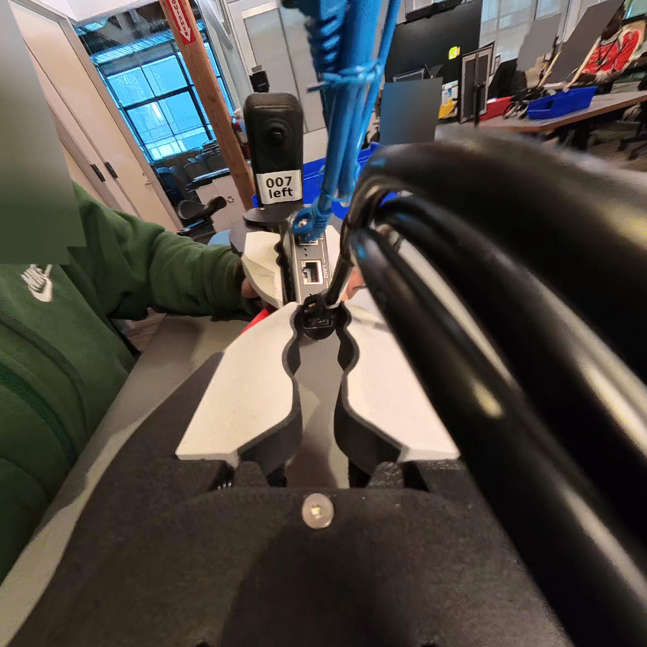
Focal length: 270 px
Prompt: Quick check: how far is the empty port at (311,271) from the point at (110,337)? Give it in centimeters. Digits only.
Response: 28.5

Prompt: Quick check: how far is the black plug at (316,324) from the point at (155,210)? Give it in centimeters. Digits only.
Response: 411.0

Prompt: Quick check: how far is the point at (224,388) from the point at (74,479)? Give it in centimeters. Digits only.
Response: 25.5

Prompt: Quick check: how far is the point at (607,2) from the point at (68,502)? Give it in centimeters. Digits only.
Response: 343.7

